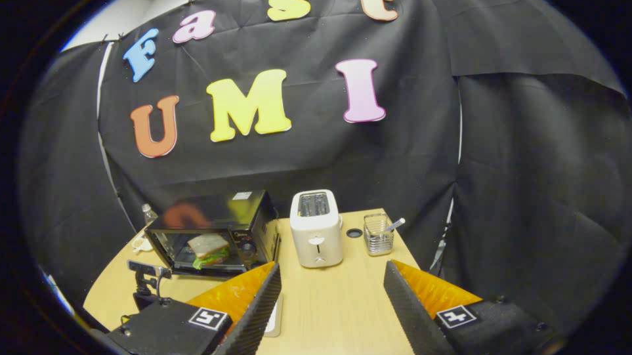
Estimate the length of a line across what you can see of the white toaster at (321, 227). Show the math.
Actual span ≈ 12.0 cm
Opposite edges: (292, 231), (341, 225)
Span in the image = √((341 - 292)² + (231 - 225)²) = 49 px
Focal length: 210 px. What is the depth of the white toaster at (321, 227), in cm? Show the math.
Depth = focal length · actual span / span in the image = 210 · 12.0 / 49 = 51.4 cm
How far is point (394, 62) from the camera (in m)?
0.713
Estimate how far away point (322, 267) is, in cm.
53.2
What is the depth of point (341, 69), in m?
0.732
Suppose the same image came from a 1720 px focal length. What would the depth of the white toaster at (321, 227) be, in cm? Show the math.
Depth = focal length · actual span / span in the image = 1720 · 12.0 / 49 = 421.2 cm
